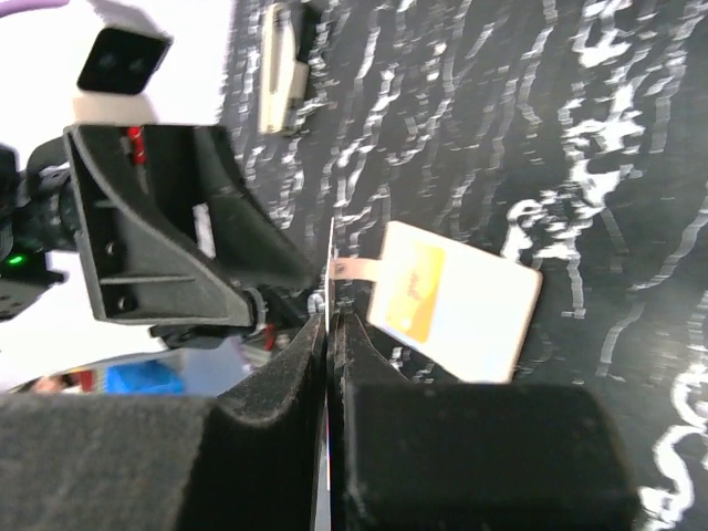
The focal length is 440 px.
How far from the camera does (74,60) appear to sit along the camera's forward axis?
21.8 cm

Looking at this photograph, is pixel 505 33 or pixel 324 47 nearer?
pixel 505 33

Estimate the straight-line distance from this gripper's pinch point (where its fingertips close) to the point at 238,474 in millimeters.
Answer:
104

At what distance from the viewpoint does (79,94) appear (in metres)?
0.225

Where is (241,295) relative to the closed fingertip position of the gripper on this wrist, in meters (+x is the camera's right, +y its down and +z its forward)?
(-0.047, -0.004, 0.062)

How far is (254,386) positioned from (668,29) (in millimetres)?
304

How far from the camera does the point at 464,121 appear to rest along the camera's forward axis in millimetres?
352

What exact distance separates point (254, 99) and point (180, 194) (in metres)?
0.400

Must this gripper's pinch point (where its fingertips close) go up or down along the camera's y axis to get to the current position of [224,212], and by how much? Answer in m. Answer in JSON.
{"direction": "up", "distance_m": 0.053}

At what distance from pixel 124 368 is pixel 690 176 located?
93.3 centimetres

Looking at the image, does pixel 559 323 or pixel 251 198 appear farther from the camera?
pixel 559 323

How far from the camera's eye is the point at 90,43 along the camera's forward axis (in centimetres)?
21.2

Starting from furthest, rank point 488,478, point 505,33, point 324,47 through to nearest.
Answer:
point 324,47
point 505,33
point 488,478

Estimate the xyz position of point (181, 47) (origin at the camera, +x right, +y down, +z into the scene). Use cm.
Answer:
(-26.6, -34.3, 66.3)

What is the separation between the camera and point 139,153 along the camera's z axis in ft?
0.790

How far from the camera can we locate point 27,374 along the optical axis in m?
0.444

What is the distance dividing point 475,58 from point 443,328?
0.716 ft

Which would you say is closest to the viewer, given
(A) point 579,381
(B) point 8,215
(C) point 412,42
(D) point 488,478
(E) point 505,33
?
(D) point 488,478

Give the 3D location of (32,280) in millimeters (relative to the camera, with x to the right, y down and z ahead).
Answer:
(-219, 7, 293)

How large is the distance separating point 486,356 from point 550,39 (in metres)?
0.230

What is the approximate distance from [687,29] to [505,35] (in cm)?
11.7

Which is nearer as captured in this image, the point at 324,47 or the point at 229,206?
the point at 229,206

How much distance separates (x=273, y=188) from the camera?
0.581 metres

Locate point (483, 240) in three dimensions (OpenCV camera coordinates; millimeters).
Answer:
(101, -23, 342)

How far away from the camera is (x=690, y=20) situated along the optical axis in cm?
23.9

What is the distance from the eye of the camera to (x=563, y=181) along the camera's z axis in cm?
29.3

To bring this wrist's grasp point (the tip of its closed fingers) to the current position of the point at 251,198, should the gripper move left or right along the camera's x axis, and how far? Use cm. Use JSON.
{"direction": "left", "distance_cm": 5.7}
